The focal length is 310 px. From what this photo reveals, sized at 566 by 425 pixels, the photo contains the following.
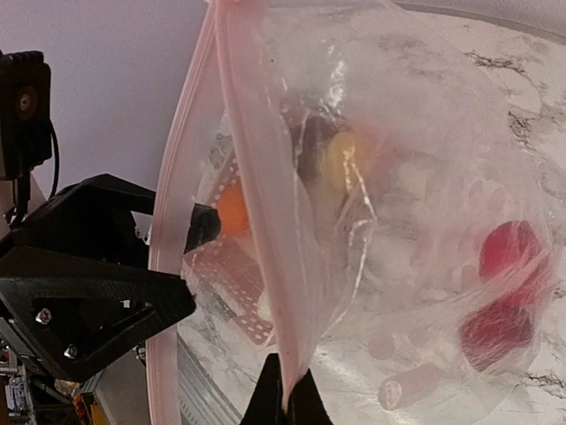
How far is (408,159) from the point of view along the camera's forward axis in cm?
35.1

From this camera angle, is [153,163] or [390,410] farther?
[153,163]

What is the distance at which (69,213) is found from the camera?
137mm

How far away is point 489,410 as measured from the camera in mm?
224

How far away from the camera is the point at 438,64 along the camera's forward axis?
34.0cm

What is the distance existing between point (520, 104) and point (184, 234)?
1.252 ft

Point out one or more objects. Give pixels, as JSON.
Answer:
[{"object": "pink zipper", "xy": [256, 196]}]

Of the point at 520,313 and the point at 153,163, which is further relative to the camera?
the point at 153,163

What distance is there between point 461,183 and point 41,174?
0.745 m

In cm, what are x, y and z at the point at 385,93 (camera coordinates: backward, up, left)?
(-38.6, 16.2, -15.2)

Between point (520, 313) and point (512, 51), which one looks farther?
point (512, 51)

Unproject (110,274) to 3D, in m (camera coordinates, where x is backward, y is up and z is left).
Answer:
(-0.097, -0.023, 0.059)

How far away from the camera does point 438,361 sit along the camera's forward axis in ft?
0.905

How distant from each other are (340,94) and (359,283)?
0.902 ft

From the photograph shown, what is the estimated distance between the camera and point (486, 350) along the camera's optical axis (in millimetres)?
242

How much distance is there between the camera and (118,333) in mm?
106

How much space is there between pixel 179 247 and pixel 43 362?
0.307 ft

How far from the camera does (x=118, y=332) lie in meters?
0.107
